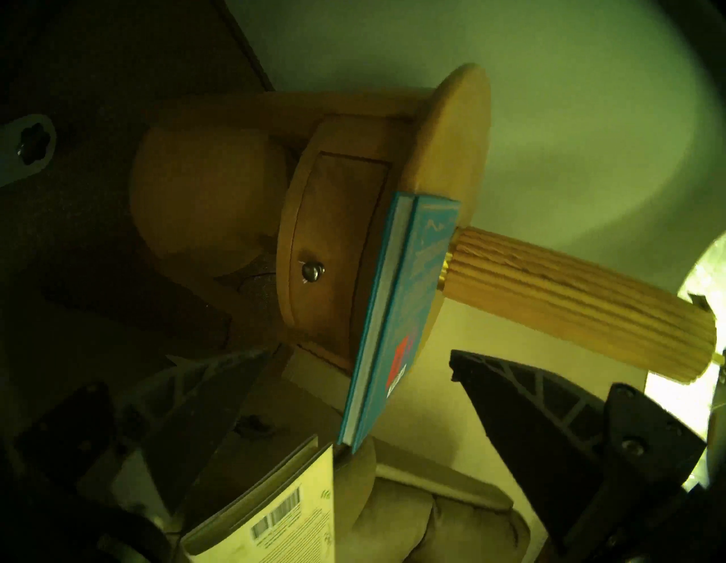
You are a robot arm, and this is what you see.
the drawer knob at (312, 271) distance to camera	24.5 centimeters
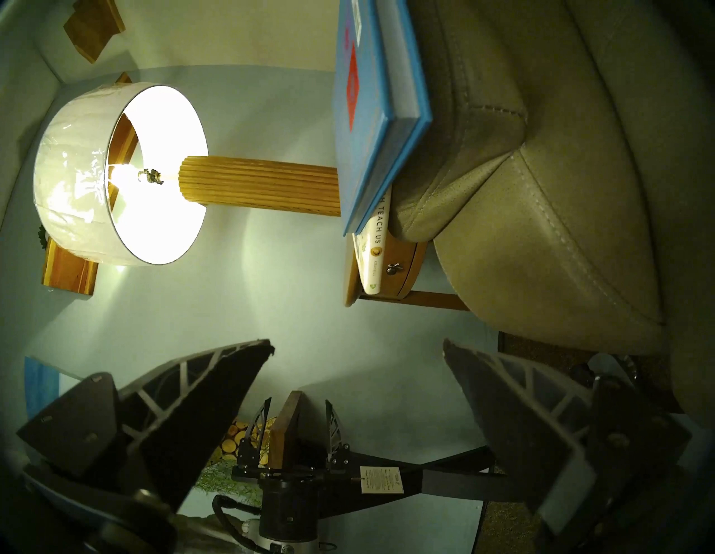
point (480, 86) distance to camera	11.7 centimeters
